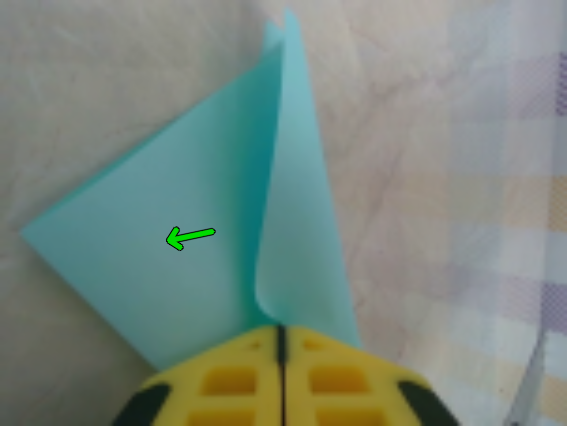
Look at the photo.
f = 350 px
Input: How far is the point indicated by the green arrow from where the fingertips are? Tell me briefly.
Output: Estimated at 0.042 metres.
